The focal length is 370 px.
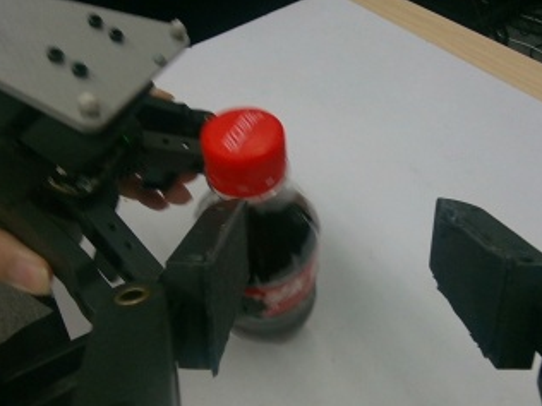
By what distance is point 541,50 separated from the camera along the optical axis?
1.361 metres

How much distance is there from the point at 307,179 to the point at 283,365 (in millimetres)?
168

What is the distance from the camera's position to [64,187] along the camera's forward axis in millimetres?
151

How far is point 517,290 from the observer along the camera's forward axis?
2.53 inches

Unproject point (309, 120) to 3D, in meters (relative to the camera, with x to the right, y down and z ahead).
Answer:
(0.042, -0.089, 0.400)

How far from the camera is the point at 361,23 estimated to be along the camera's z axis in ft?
1.657

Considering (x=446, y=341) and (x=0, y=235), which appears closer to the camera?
(x=0, y=235)

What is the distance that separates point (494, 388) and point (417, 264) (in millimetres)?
97

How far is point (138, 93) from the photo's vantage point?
0.415 ft

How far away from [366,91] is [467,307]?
1.243 feet

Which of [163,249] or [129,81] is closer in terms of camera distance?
[129,81]

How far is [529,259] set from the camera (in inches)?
2.54

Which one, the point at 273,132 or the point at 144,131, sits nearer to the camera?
the point at 273,132

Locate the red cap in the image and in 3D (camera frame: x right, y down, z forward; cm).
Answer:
(244, 153), at (-0.9, -1.7, 12.7)

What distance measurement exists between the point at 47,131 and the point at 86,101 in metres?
0.039

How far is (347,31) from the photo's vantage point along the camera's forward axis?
496mm

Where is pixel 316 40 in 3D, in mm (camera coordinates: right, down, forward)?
(61, -216, 490)

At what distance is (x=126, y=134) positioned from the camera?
174 millimetres
